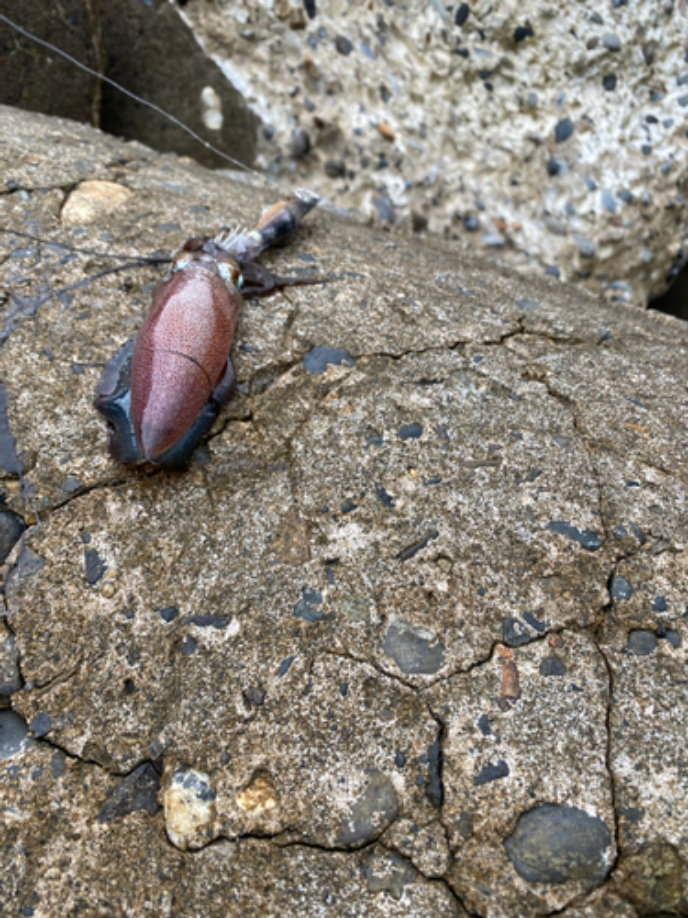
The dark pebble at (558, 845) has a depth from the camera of 310 mm.
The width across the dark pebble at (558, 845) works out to 35 mm.
